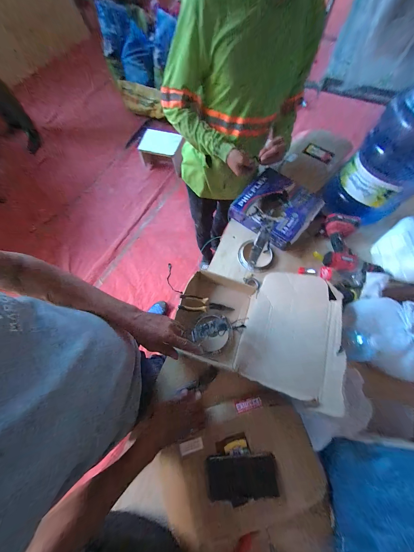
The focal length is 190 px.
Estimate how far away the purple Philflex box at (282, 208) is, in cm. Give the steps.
Edge pixels: (243, 190), (307, 228)
Physical size ~ 30.4 cm
Size in pixels = sqrt((307 - 243)**2 + (228 - 190)**2) = 74 px
Depth = focal length * physical size / size in pixels = 190 * 30.4 / 74 = 78.1 cm
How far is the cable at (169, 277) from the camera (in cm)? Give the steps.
Edge pixels: (168, 263), (181, 295)
Physical size ~ 28.1 cm
Size in pixels = sqrt((181 - 168)**2 + (295 - 263)**2) = 35 px
Depth = focal length * physical size / size in pixels = 190 * 28.1 / 35 = 152.5 cm
